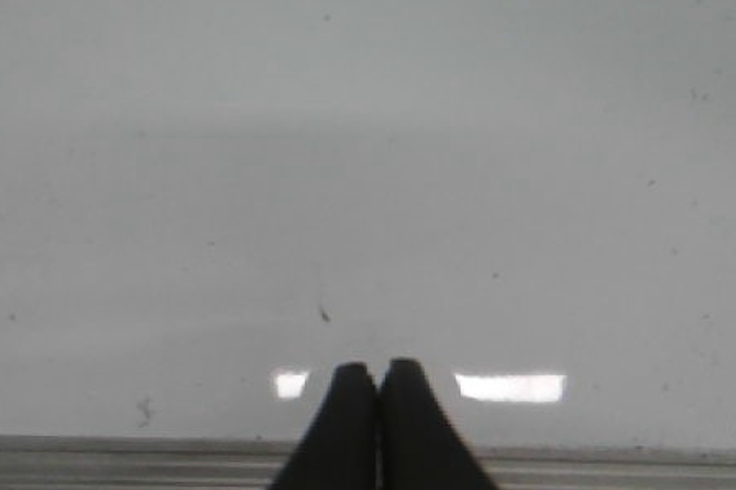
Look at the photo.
(1) Before grasping the rail @ (x=666, y=480), what lateral and vertical alignment move is needed? Answer in a sentence.
Solution: Move 5.8 cm to the right and 4.0 cm down to align with the rail @ (x=666, y=480).
(2) What distance separates the rail @ (x=666, y=480) from the camera? Tell me briefly.
Solution: 16.4 cm.
